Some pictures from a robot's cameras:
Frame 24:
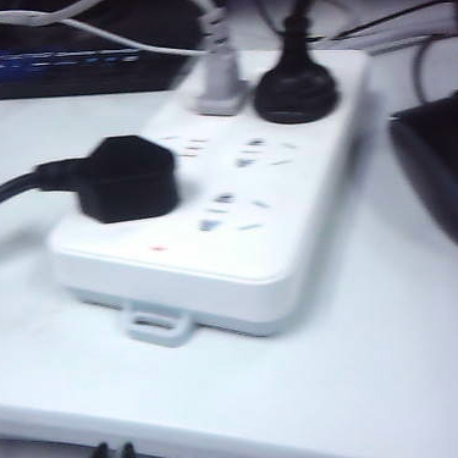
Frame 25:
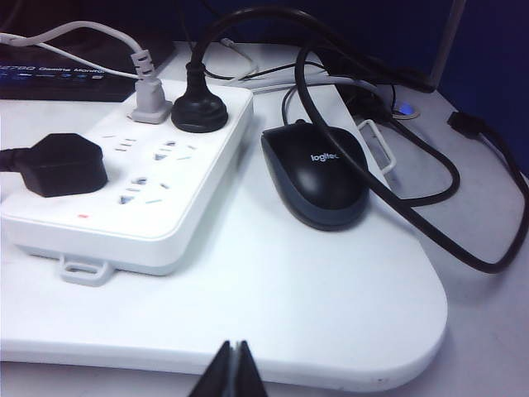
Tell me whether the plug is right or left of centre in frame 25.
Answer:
left
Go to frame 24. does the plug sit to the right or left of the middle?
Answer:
left
